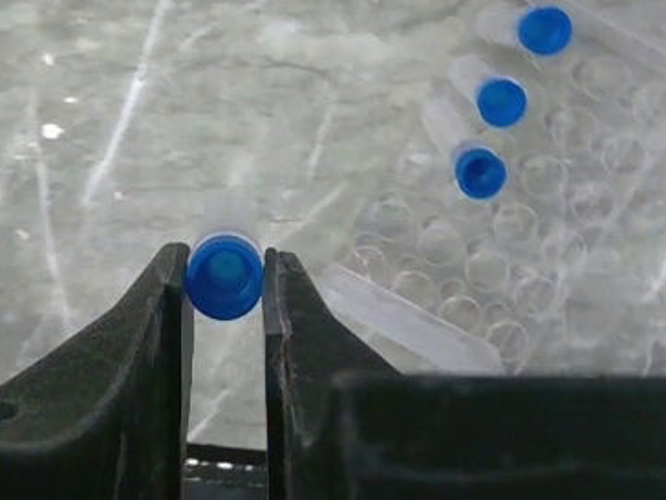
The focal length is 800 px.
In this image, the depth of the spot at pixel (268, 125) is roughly 30.7 centimeters.
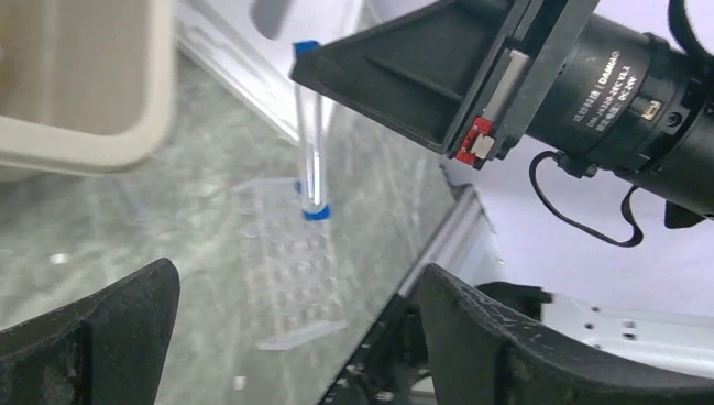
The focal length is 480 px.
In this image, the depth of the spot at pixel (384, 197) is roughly 55.4 centimeters.
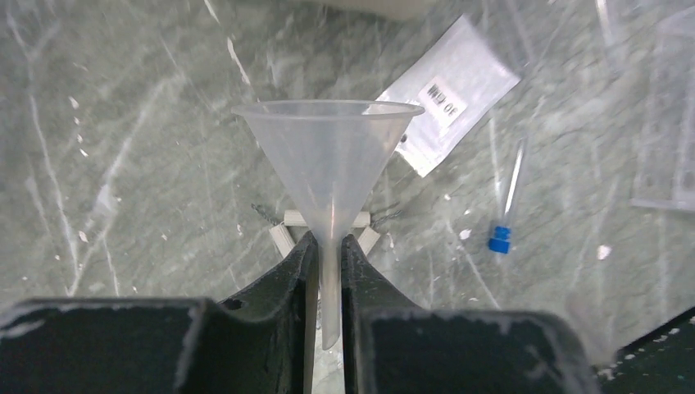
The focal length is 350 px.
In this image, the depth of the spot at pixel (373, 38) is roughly 23.1 centimeters.
